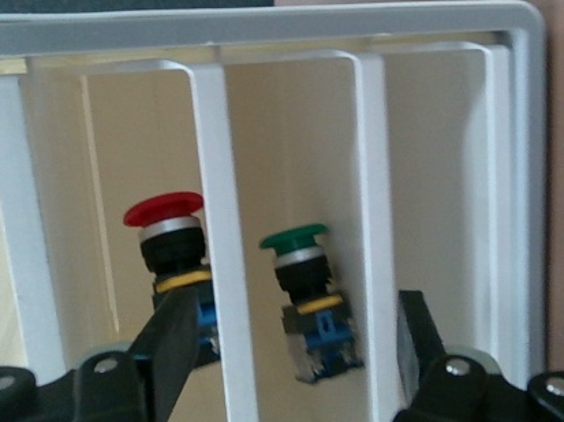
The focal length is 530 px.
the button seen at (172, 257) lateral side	left
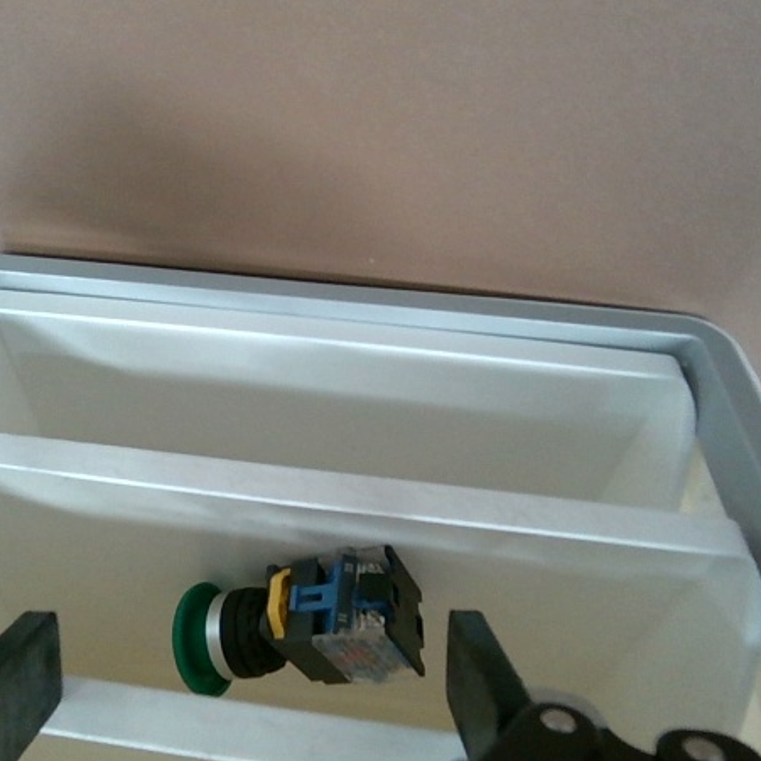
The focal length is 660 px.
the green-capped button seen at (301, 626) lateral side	right
